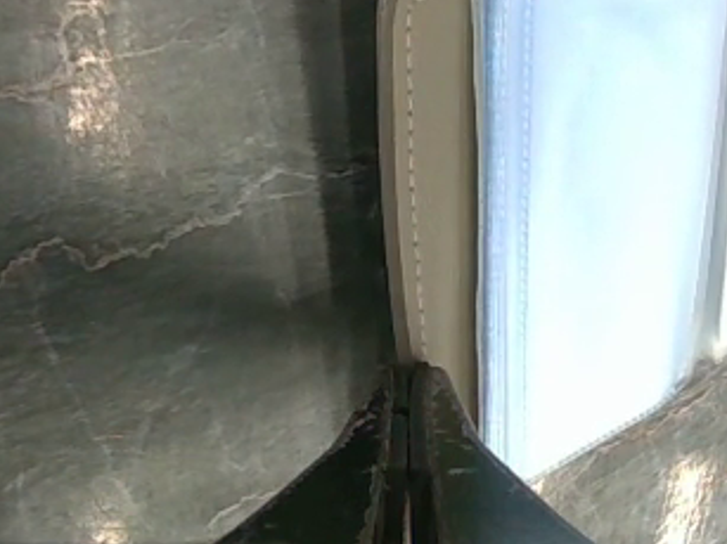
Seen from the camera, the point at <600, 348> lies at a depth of 0.18 m.
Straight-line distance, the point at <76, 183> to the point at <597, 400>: 0.11 m.
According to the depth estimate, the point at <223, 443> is 0.15 m from the camera.
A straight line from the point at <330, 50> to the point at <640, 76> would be 0.06 m long.
